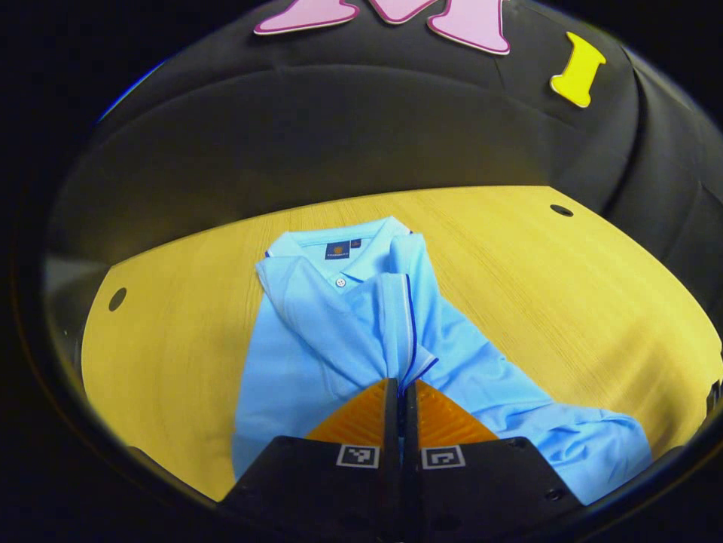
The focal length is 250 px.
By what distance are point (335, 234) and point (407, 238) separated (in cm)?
11.5

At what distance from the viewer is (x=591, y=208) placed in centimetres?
45.4

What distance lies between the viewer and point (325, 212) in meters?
0.354

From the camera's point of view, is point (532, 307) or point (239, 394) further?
point (532, 307)

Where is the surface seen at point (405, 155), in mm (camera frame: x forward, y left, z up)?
(321, -59, 199)

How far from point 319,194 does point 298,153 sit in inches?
3.51

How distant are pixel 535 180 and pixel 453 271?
1.361 feet

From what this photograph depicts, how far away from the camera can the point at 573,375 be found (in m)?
0.116

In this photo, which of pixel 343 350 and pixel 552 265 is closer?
pixel 343 350

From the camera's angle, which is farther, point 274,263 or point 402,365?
point 274,263

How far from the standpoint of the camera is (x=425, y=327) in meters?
0.171

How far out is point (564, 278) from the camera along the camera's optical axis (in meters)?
0.200

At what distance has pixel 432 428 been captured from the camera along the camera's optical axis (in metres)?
0.078

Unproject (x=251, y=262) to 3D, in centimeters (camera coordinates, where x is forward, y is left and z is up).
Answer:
(27.5, 13.5, 1.2)

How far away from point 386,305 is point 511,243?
20.0 cm

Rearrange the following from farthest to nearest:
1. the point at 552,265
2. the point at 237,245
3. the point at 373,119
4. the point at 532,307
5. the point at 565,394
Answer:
1. the point at 237,245
2. the point at 373,119
3. the point at 552,265
4. the point at 532,307
5. the point at 565,394

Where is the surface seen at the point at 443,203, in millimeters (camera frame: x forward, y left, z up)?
(350, -127, 124)

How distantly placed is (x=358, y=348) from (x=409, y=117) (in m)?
0.322

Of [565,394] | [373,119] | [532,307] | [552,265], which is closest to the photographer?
[565,394]

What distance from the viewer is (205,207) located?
30.7 centimetres

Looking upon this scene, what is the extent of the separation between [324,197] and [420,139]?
17.9 centimetres

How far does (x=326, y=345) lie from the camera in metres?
0.167

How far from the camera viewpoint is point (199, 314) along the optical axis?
20.9cm
